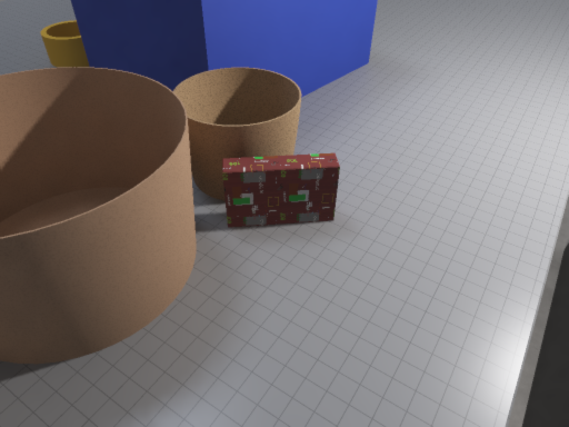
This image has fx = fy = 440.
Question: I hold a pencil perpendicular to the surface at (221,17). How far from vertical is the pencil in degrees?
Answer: Roughly 90°

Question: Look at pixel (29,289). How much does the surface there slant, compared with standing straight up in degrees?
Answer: Roughly 4°

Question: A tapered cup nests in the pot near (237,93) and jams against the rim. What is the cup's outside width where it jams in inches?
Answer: Roughly 5.0 inches

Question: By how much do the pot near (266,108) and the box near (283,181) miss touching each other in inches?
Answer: Roughly 0.3 inches

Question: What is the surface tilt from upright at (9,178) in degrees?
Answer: Roughly 4°

